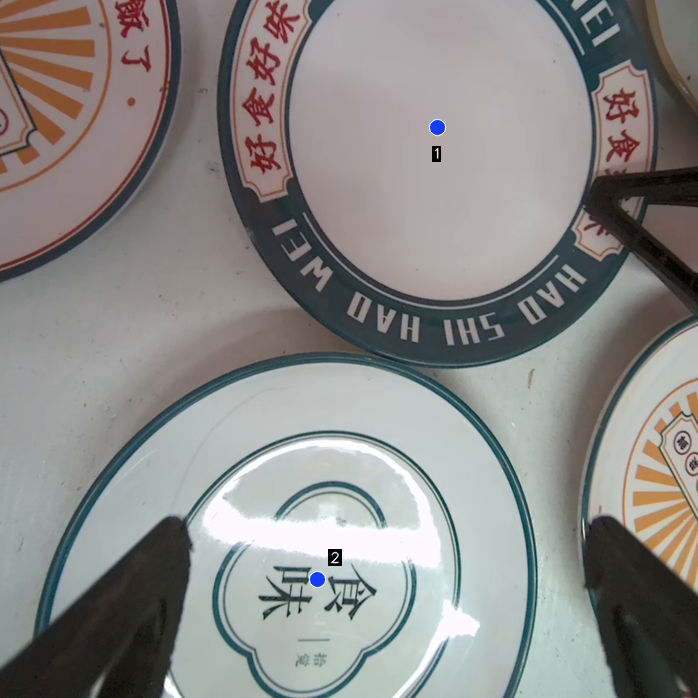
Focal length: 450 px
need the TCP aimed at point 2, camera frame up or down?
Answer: Down
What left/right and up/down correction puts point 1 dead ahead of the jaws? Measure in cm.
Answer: Right: 2.5cm, then up: 5.4cm
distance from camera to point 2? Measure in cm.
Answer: 19.8cm
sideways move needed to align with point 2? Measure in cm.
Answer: Left: 3.0cm
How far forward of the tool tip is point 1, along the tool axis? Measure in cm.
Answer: 16.8cm
